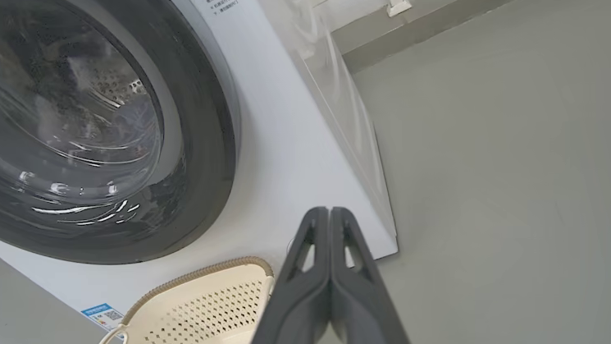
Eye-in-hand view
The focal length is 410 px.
Q: Compute the depth difference, pixel [93, 305] minus pixel [314, 188]. (Unit: centimeters)
A: 19.9 cm.
Q: Compute the depth difference, pixel [558, 103] minus pixel [83, 119]. (Unit: centimeters)
A: 15.9 cm.
Q: Compute the depth difference, pixel [224, 259] minus pixel [179, 19]. (Unit: centimeters)
A: 25.4 cm.
Q: I'd like the distance from the camera to pixel [599, 311]. (Unit: centimeters)
A: 40.6 cm.
Q: Measure pixel [83, 119] to pixel [93, 305], straight line. (Unit: centimeters)
A: 38.1 cm.
